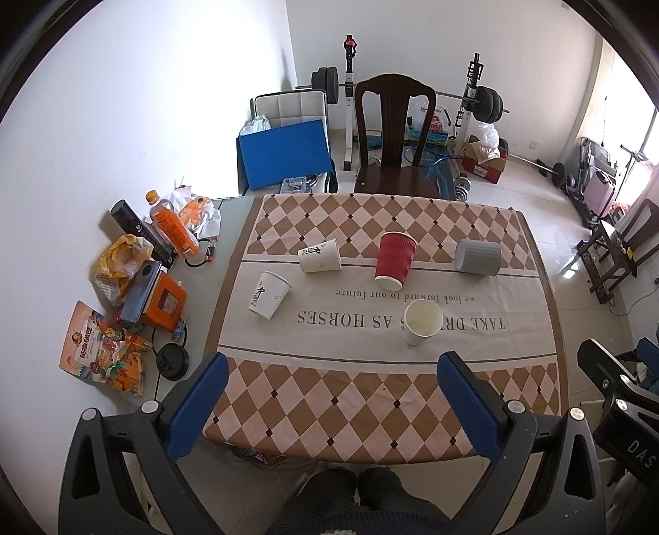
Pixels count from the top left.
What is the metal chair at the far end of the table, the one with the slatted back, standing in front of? The chair looks wooden, not metal; it's in front of a barbell rack.
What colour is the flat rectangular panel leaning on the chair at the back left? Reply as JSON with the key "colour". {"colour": "blue"}
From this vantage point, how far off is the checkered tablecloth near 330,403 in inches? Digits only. 17.9
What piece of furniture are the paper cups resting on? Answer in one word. Table
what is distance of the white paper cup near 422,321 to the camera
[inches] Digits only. 17.5
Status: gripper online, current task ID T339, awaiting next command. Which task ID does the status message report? T339
